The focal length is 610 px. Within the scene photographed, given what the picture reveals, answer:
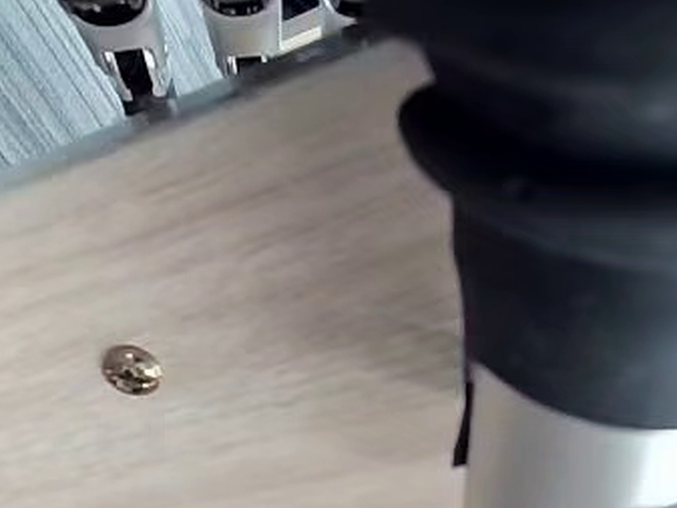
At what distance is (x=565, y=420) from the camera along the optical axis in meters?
0.055

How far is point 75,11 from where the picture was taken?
133mm

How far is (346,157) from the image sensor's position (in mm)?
70

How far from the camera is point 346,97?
6.8 centimetres

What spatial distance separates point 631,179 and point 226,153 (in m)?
0.044

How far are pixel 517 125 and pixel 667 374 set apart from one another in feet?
0.079

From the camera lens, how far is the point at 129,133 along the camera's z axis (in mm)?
74

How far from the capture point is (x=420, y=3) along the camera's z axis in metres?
0.053

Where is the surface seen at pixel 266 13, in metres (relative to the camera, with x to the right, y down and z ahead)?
(-0.019, -0.064, 0.165)

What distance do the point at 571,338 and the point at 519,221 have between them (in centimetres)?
1.1

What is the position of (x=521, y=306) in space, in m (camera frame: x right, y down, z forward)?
(0.016, 0.005, 0.054)

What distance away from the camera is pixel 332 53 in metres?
0.067

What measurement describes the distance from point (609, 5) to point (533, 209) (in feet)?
0.050

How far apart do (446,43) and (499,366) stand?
0.099ft

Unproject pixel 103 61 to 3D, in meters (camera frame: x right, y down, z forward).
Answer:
(-0.061, -0.050, 0.159)

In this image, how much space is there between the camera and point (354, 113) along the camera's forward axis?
0.068 meters

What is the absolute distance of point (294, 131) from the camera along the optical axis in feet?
0.229
